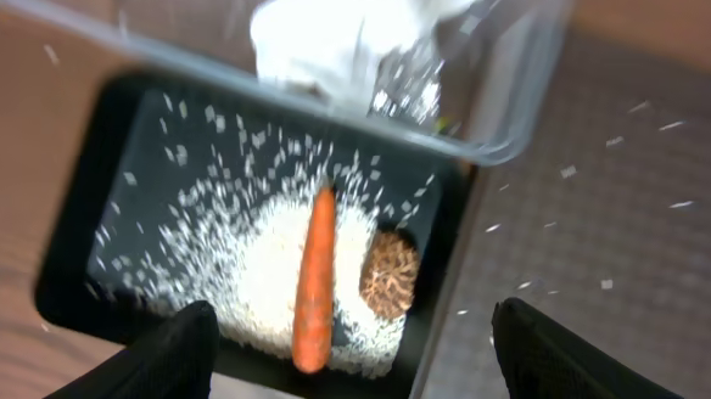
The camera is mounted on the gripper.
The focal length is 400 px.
the crumpled white napkin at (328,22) offset above or below gripper aim (wrist camera) (centimeters; positive means down): -4.9
tool tip to the orange carrot (centimeters): 20.2
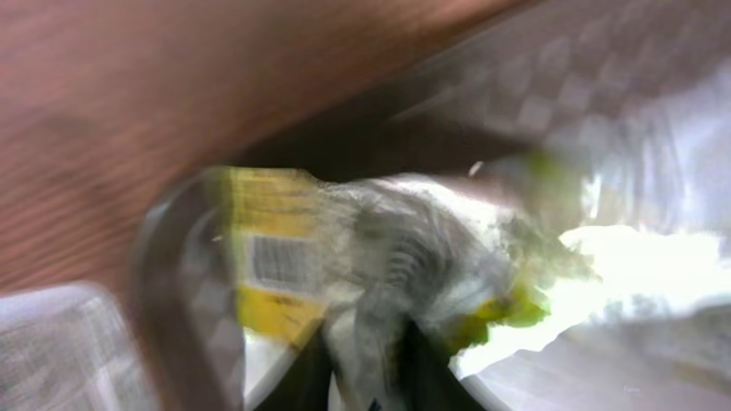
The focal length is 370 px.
tool tip to the crumpled green-yellow snack wrapper at (496,317) (centimeters): 4.9
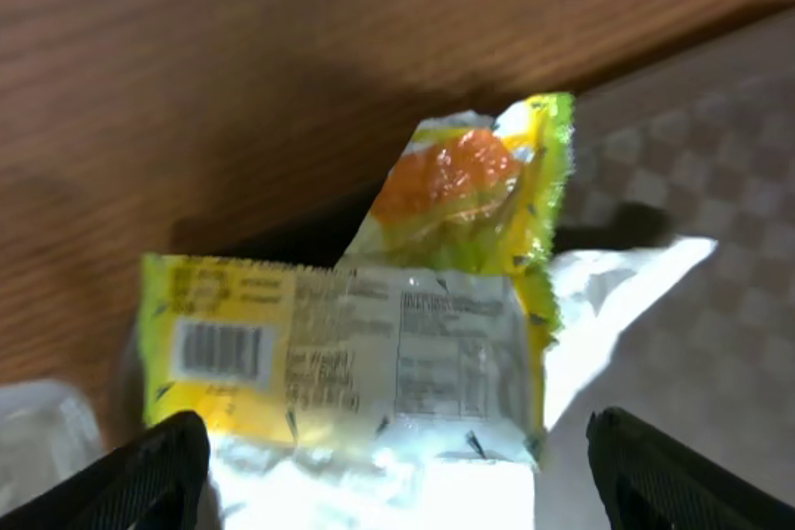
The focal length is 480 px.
tool tip to the white napkin at (616,295) (centimeters): 8.6
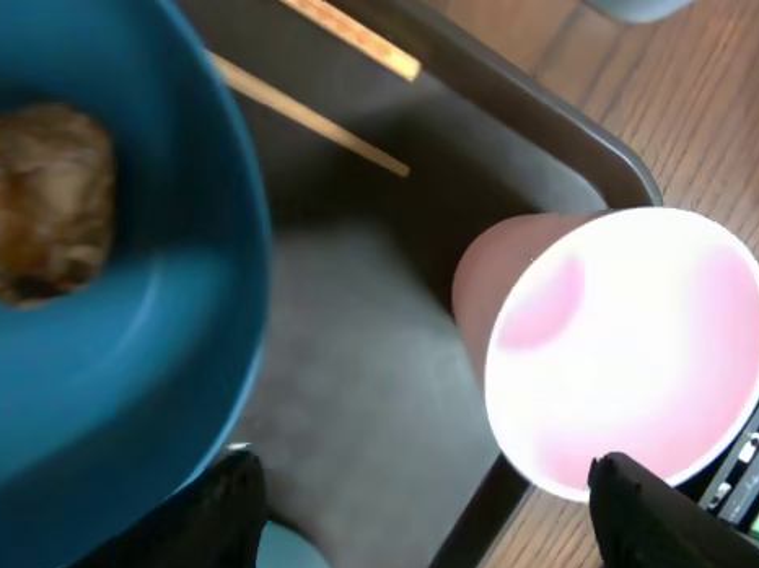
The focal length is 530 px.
tool tip to the pink cup at (634,352) (centimeters): 10.0
